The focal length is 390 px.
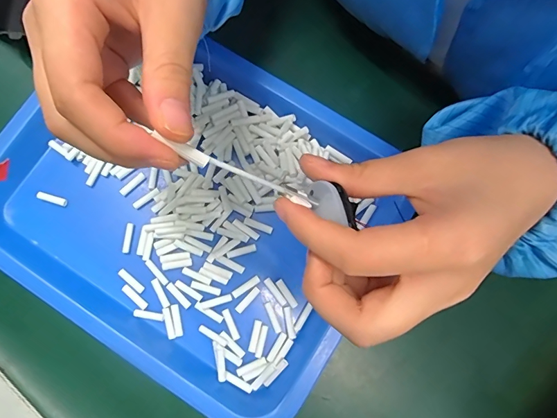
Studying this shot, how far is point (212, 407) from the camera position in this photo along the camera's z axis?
25.0cm

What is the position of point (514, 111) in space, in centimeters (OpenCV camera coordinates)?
(11.4, -4.7, 19.9)

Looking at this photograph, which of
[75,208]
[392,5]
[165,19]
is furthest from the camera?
[75,208]

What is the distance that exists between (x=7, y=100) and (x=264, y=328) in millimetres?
297

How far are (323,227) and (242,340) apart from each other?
160 millimetres

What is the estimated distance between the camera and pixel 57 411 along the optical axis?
259 mm

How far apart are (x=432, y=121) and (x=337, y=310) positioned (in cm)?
14.3

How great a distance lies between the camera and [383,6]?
0.261 m

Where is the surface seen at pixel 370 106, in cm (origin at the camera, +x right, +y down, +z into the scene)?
(7.5, -8.4, 32.6)

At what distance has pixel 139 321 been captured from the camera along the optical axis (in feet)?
0.898

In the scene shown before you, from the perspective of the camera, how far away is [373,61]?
1.068 feet

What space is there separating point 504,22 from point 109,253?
0.938 feet

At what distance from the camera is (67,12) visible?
0.124 m

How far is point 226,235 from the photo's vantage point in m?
0.289

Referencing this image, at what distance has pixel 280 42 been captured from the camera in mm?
348

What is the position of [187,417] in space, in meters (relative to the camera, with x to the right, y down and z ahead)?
(-0.067, 0.152, 0.277)

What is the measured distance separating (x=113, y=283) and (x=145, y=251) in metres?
0.033

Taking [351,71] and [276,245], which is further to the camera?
[351,71]

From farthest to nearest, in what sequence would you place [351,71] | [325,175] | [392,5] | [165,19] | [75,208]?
1. [351,71]
2. [75,208]
3. [392,5]
4. [325,175]
5. [165,19]

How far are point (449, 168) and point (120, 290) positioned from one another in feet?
0.751

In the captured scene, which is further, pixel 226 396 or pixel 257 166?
pixel 257 166

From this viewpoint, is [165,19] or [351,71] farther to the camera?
[351,71]

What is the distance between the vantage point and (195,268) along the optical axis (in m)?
0.284
